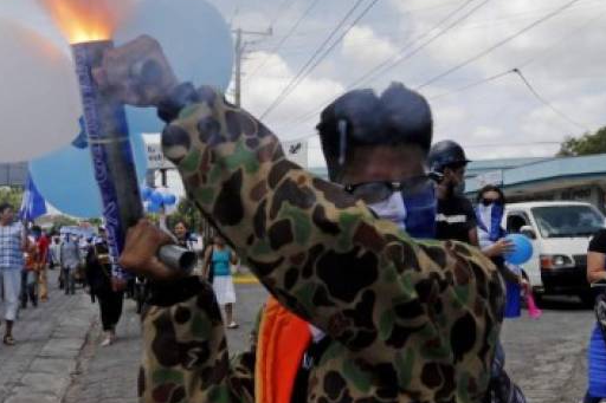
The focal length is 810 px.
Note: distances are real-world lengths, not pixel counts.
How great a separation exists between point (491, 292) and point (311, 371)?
1.15ft

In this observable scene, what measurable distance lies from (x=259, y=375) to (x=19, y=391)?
7.13 meters

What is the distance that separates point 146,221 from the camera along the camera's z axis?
146cm

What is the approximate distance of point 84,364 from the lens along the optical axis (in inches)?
392

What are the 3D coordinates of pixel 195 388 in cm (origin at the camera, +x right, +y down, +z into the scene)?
(-20, 36, 157)

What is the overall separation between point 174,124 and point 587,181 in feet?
114

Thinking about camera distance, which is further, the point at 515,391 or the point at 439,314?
the point at 515,391

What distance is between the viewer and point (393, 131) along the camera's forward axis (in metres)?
1.56

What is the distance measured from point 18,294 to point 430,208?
35.8 feet

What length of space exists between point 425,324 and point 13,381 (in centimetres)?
816

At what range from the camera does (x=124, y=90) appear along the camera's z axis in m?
1.36

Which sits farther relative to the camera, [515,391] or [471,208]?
[471,208]

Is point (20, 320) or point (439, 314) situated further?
point (20, 320)

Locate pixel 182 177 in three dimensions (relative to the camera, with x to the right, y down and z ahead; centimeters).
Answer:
(-18, -4, 124)

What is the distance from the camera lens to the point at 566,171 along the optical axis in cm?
3424

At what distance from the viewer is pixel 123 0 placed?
158cm

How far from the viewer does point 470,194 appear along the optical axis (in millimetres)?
10918

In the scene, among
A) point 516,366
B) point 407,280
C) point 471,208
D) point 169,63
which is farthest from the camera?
point 516,366

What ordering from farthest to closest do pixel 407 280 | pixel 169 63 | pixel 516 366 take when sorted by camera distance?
pixel 516 366 → pixel 169 63 → pixel 407 280

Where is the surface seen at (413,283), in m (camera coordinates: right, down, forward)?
(0.17, 0.13, 1.28)

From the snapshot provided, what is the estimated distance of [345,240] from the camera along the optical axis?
4.01 ft

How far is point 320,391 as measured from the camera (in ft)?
4.74

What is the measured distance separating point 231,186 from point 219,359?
0.50 m
